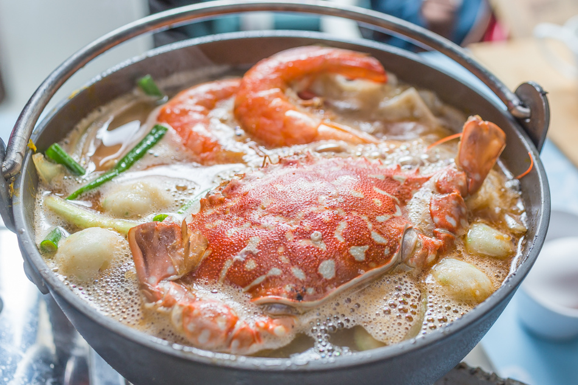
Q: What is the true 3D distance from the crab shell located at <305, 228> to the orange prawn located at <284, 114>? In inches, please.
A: 4.0
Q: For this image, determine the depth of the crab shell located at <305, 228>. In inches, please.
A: 12.3
